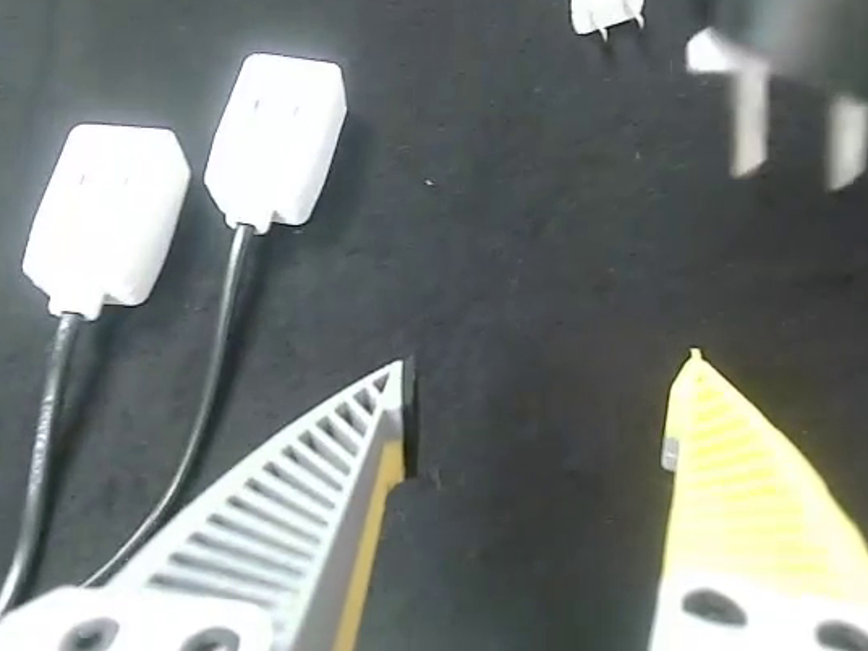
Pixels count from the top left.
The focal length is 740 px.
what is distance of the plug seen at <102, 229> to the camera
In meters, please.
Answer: around 0.195 m
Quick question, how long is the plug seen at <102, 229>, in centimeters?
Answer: around 5.4 cm
